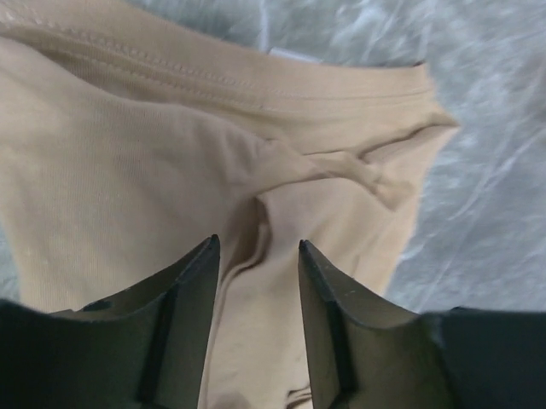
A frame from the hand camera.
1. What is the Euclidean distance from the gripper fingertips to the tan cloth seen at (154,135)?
Approximately 6.3 centimeters.
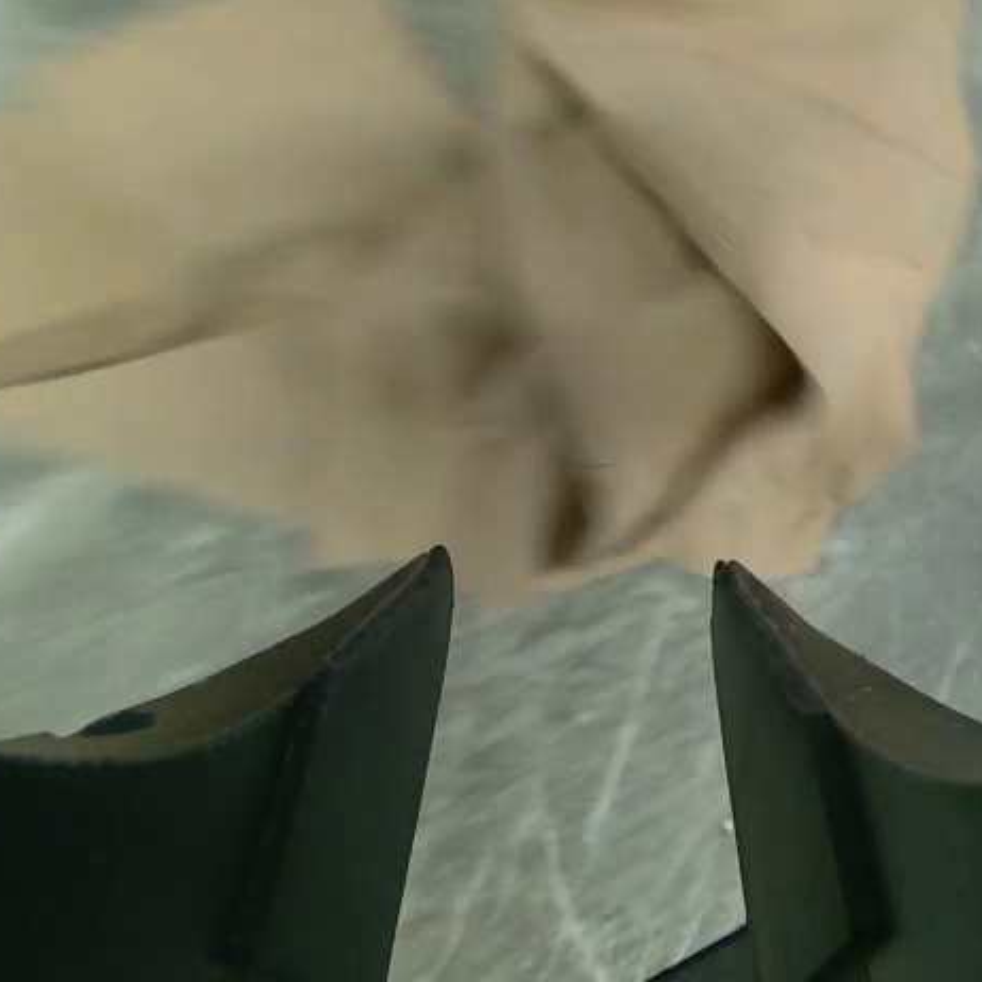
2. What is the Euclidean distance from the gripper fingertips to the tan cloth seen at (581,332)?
Approximately 10.2 centimeters.
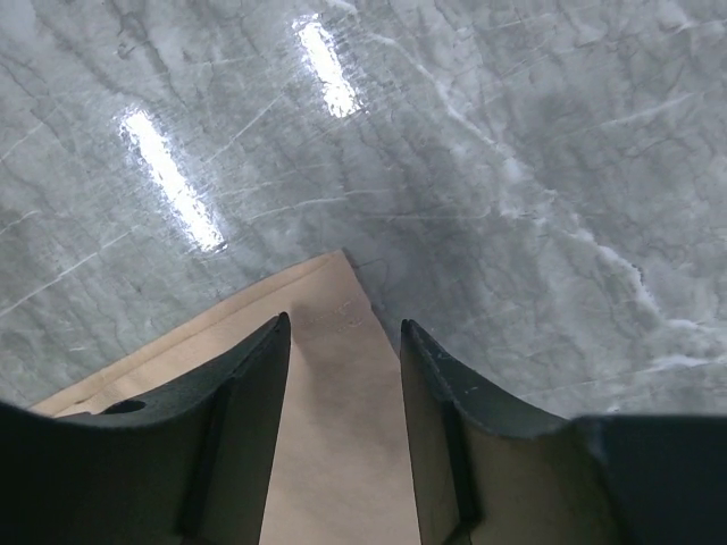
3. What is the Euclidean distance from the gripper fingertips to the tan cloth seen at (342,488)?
Approximately 8.0 centimeters.
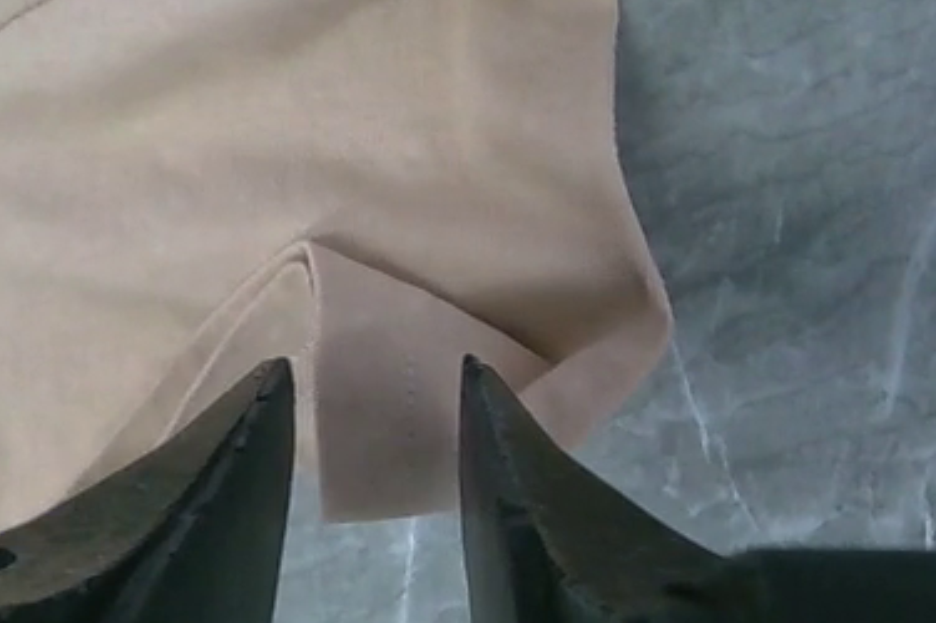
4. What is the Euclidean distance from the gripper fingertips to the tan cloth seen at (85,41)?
Approximately 9.3 centimeters.
